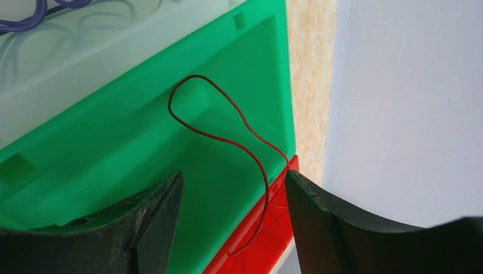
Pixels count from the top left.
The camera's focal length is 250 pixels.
Direction to move the gripper sideways, away from the red bin seen at (267, 231): left.
To align with the gripper, the green bin seen at (114, 142) must be shifted in the image frame to the right.
Toward the red bin seen at (267, 231), the green bin seen at (114, 142) must move in the image in this vertical direction: down.
toward the green bin seen at (114, 142), the camera-relative depth direction for the red bin seen at (267, 231): closer
